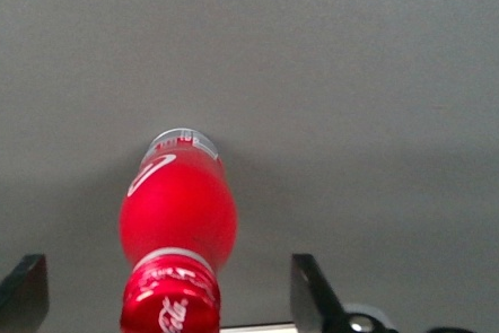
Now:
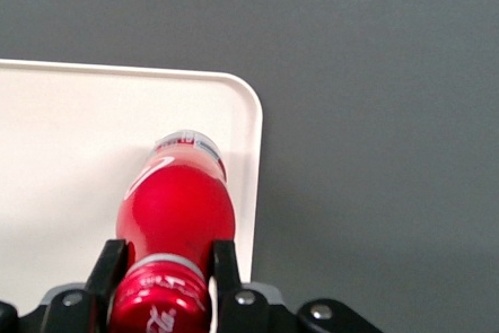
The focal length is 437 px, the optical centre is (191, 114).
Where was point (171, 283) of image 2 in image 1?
moved
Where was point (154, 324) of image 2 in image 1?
moved
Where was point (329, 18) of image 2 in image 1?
[457, 237]
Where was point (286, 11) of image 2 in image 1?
[408, 237]
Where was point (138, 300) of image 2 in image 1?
moved
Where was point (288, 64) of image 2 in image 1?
[415, 292]
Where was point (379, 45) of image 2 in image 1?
out of view
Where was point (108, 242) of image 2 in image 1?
on the gripper
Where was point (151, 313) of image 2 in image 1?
moved
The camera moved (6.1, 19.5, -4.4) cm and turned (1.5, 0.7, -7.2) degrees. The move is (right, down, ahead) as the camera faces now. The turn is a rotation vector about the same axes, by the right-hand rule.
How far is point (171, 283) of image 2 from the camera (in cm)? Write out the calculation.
Same point in image 1: it moved, so can't triangulate
Depth ≈ 12.1 cm
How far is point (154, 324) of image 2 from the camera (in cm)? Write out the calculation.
Same point in image 1: it moved, so can't triangulate
Depth ≈ 11.8 cm
